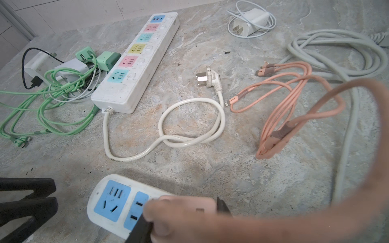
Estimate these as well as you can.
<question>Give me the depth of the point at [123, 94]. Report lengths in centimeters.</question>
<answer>Approximately 23 centimetres.</answer>
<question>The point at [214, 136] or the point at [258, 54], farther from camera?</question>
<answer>The point at [258, 54], it's more distant.</answer>
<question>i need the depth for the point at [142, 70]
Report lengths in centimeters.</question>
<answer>I'd estimate 26 centimetres.</answer>
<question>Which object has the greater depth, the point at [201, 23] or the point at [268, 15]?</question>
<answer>The point at [201, 23] is more distant.</answer>
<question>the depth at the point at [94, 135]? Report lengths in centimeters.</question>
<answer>Close to 24 centimetres.</answer>
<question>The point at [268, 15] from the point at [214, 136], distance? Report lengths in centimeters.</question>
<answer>Straight line: 31 centimetres.</answer>
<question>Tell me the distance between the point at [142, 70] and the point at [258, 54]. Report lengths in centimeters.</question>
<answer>Around 24 centimetres, point to point.</answer>
